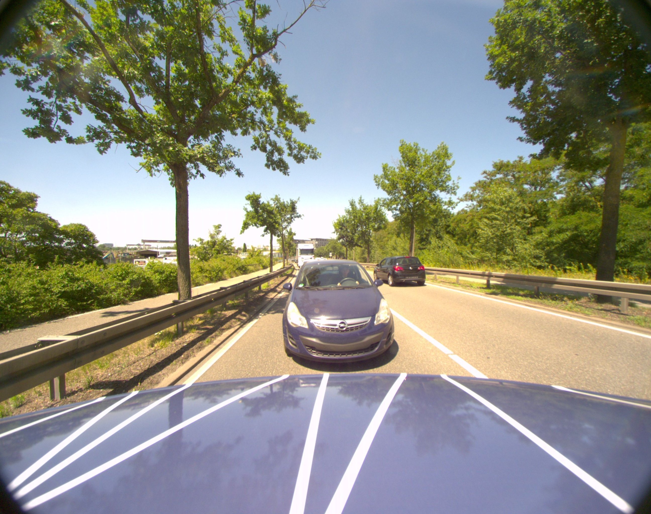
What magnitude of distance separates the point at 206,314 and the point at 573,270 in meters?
16.5

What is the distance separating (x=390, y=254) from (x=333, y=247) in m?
16.6

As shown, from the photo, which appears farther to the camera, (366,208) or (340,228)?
(340,228)

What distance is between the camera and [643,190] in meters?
12.3

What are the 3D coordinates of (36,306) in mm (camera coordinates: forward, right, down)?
(5096, -6477, 1037)

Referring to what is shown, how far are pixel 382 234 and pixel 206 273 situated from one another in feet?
172

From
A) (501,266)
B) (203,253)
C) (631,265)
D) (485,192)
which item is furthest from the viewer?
(485,192)

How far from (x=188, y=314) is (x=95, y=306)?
469 centimetres

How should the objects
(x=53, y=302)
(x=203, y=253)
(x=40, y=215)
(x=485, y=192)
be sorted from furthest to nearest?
(x=485, y=192) > (x=203, y=253) > (x=40, y=215) > (x=53, y=302)

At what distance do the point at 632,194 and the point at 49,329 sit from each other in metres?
24.1

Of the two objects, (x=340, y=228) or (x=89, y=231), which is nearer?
(x=89, y=231)

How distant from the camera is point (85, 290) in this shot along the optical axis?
6.25 metres

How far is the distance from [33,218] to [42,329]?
7485 millimetres

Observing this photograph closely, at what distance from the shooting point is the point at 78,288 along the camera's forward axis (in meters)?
6.04

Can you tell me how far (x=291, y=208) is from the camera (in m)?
28.6

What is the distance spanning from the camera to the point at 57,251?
11.1 metres

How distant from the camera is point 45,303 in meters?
5.37

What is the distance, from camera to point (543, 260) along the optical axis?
696 inches

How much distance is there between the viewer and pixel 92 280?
7964mm

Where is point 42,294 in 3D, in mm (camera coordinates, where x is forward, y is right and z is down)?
(5445, -6761, 840)

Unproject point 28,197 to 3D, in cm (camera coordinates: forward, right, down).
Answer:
(991, -1294, -271)

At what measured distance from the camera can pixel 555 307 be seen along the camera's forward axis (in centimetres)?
607
